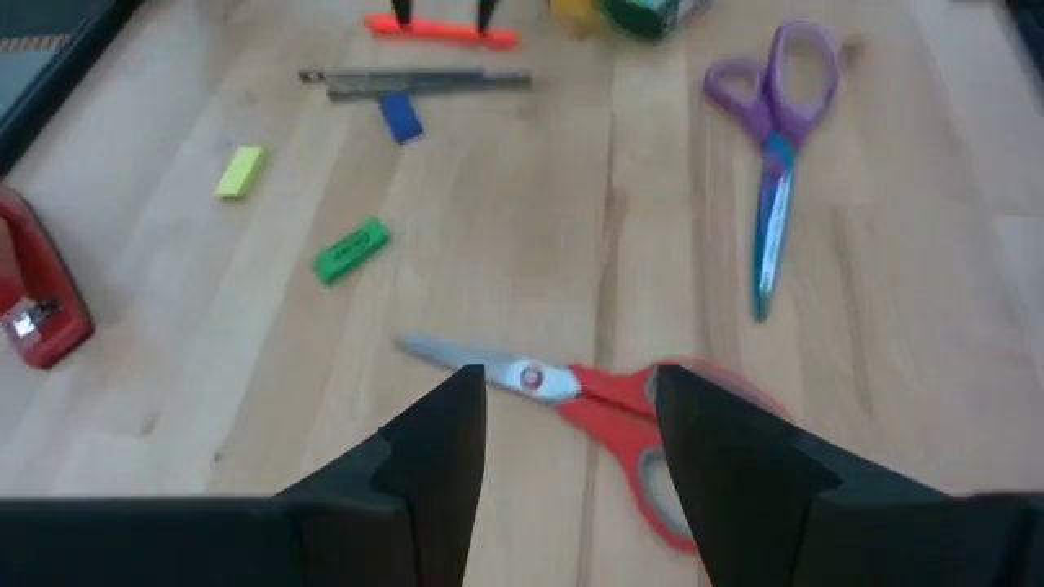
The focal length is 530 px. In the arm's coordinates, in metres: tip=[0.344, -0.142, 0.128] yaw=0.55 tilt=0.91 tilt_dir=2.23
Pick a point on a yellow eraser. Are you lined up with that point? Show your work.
Yellow eraser: at (248, 160)
Going straight down, the gripper lands at: (596, 508)
Error right in the picture ~ -0.229 m
Error up in the picture ~ 0.237 m
Picture right, in the arm's axes = (cos(yaw), sin(yaw)) = (cos(0.55), sin(0.55)) = (0.853, 0.523)
Picture up, in the arm's axes = (-sin(yaw), cos(yaw)) = (-0.523, 0.853)
Move = error right * picture right + error up * picture up = -0.229 * (0.853, 0.523) + 0.237 * (-0.523, 0.853) = (-0.319, 0.082) m
Goal = tip + move = (0.344, -0.142) + (-0.319, 0.082) = (0.025, -0.060) m
Length of the move = sqrt((-0.319)**2 + 0.082**2) = 0.329 m
Lined up (within 0.02 m)? 0.329 >= 0.02, so no
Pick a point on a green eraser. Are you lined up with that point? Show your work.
Green eraser: at (346, 253)
Going straight down, the gripper lands at: (596, 508)
Error right in the picture ~ -0.137 m
Error up in the picture ~ 0.146 m
Picture right, in the arm's axes = (cos(yaw), sin(yaw)) = (cos(0.55), sin(0.55)) = (0.853, 0.523)
Picture up, in the arm's axes = (-sin(yaw), cos(yaw)) = (-0.523, 0.853)
Move = error right * picture right + error up * picture up = -0.137 * (0.853, 0.523) + 0.146 * (-0.523, 0.853) = (-0.193, 0.053) m
Goal = tip + move = (0.344, -0.142) + (-0.193, 0.053) = (0.151, -0.089) m
Length of the move = sqrt((-0.193)**2 + 0.053**2) = 0.200 m
Lined up (within 0.02 m)? 0.200 >= 0.02, so no
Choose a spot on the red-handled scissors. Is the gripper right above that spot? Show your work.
Red-handled scissors: at (604, 400)
Going straight down, the gripper lands at: (596, 508)
Error right in the picture ~ 0.007 m
Error up in the picture ~ 0.045 m
Picture right, in the arm's axes = (cos(yaw), sin(yaw)) = (cos(0.55), sin(0.55)) = (0.853, 0.523)
Picture up, in the arm's axes = (-sin(yaw), cos(yaw)) = (-0.523, 0.853)
Move = error right * picture right + error up * picture up = 0.007 * (0.853, 0.523) + 0.045 * (-0.523, 0.853) = (-0.018, 0.042) m
Goal = tip + move = (0.344, -0.142) + (-0.018, 0.042) = (0.326, -0.100) m
Length of the move = sqrt((-0.018)**2 + 0.042**2) = 0.046 m
Lined up (within 0.02 m)? 0.046 >= 0.02, so no
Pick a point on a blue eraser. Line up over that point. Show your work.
Blue eraser: at (397, 108)
Going straight down, the gripper lands at: (596, 508)
Error right in the picture ~ -0.120 m
Error up in the picture ~ 0.267 m
Picture right, in the arm's axes = (cos(yaw), sin(yaw)) = (cos(0.55), sin(0.55)) = (0.853, 0.523)
Picture up, in the arm's axes = (-sin(yaw), cos(yaw)) = (-0.523, 0.853)
Move = error right * picture right + error up * picture up = -0.120 * (0.853, 0.523) + 0.267 * (-0.523, 0.853) = (-0.242, 0.165) m
Goal = tip + move = (0.344, -0.142) + (-0.242, 0.165) = (0.102, 0.023) m
Length of the move = sqrt((-0.242)**2 + 0.165**2) = 0.293 m
Lined up to begin with (within 0.02 m)? 0.293 >= 0.02, so no
